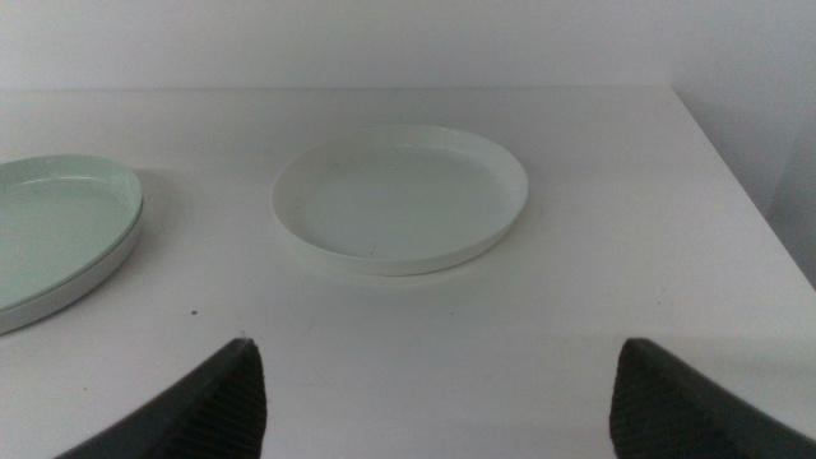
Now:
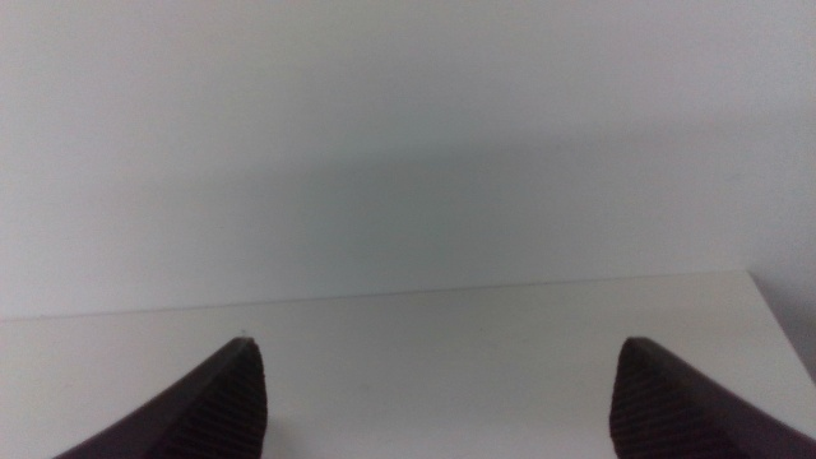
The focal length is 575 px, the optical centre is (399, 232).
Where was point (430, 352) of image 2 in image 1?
[337, 128]
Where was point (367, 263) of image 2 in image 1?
[281, 50]
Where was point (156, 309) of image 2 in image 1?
[40, 92]
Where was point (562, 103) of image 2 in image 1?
out of view
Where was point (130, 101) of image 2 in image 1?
out of view
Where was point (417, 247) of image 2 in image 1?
[336, 35]
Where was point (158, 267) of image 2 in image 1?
[45, 35]
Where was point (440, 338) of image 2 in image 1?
[350, 120]
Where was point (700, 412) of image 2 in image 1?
on the gripper
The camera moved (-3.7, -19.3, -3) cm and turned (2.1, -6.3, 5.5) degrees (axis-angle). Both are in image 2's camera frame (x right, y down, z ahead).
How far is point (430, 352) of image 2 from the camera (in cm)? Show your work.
Match in image 1: (337, 128)
Lens distortion: small
With the camera's turn undone = (337, 128) rotated by (-2.1, 6.3, -5.5) degrees = (392, 154)
Shift in y = 154 - 352 = -198 px
Pixels from centre = 154 - 232 = -78 px
Depth = (focal length * move down - pixels from centre * move ahead) / shift = (575 * (-19.3) - (-78) * (-3)) / (-198) = (-11097.5 - 234) / (-198) = -11331.5 / (-198) = 57.2 cm
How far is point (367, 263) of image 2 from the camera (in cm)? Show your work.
Match in image 1: (281, 50)
Lens distortion: small
With the camera's turn undone = (281, 50) rotated by (-2.1, 6.3, -5.5) degrees = (331, 85)
Shift in y = 85 - 263 = -178 px
Pixels from centre = 85 - 232 = -147 px
Depth = (focal length * move down - pixels from centre * move ahead) / shift = (575 * (-19.3) - (-147) * (-3)) / (-178) = (-11097.5 - 441) / (-178) = -11538.5 / (-178) = 64.8 cm
